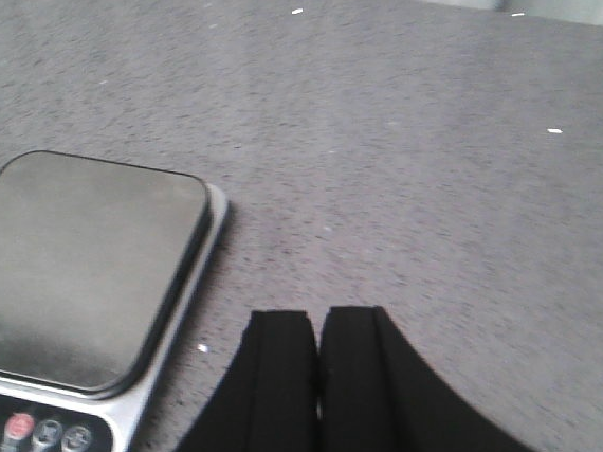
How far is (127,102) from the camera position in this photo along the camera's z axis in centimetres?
43.0

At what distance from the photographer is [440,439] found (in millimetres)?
69

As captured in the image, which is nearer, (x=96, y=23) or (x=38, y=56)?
(x=38, y=56)

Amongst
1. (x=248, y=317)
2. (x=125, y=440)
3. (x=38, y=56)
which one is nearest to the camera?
(x=125, y=440)

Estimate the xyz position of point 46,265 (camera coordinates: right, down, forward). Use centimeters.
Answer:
(-14.0, 2.1, 29.1)

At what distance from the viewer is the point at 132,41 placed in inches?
18.92

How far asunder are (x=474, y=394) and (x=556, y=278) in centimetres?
10.0

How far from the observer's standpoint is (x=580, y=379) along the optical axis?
0.965 feet

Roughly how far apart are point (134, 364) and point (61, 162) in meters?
0.150

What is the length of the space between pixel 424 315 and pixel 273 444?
0.257 meters

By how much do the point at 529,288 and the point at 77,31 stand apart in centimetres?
44.6

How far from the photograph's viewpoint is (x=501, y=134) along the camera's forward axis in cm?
41.4

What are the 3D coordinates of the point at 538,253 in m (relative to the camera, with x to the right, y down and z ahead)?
(0.156, 0.018, 0.345)

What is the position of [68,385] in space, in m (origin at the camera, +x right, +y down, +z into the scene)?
(-0.110, 0.075, 0.252)

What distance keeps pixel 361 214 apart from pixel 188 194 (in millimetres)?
119

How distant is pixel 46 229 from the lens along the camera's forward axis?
0.305 meters

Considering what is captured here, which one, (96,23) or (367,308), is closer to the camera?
(367,308)

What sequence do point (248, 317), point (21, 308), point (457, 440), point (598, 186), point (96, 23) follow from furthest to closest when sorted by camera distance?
point (96, 23) → point (598, 186) → point (248, 317) → point (21, 308) → point (457, 440)

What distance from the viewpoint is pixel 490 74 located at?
0.461 m

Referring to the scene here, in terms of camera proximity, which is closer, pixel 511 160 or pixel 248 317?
pixel 248 317

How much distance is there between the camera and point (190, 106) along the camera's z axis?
16.83 inches

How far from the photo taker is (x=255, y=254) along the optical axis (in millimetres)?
341

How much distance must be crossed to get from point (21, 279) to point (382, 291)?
0.205m
